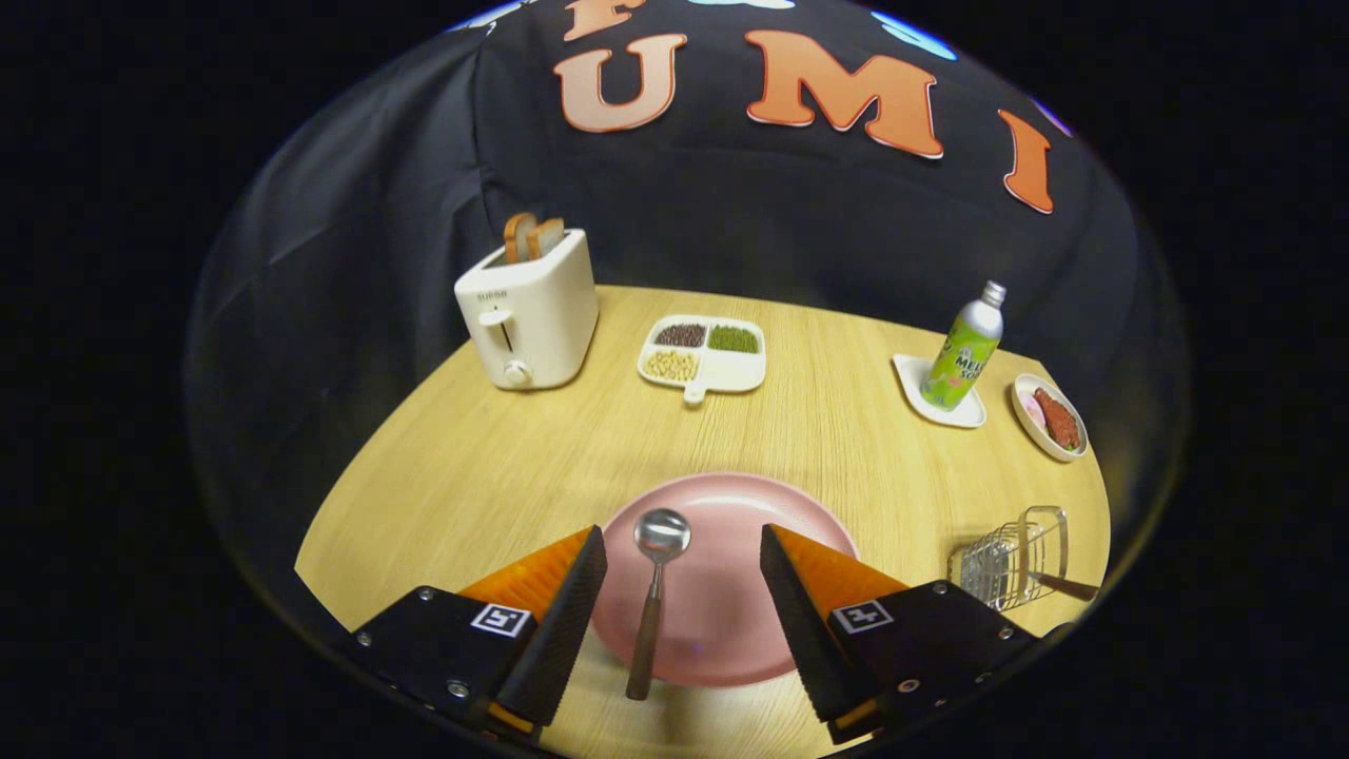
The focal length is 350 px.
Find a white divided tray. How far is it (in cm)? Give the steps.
Position in the image: (732, 370)
Endpoints: (638, 357), (765, 363)
Size in the image = √((765 - 638)² + (363 - 357)²) = 127 px
Actual size ≈ 16.1 cm
Distance = focal length · actual size / size in the image = 350 · 16.1 / 127 = 44.4 cm
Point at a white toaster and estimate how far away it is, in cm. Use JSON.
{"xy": [527, 302], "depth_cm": 31.1}
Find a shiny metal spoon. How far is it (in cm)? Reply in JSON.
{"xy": [662, 533], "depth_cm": 24.5}
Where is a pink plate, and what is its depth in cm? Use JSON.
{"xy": [723, 644], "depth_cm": 18.1}
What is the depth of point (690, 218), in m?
0.598
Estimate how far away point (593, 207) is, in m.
0.633
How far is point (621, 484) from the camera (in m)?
0.303
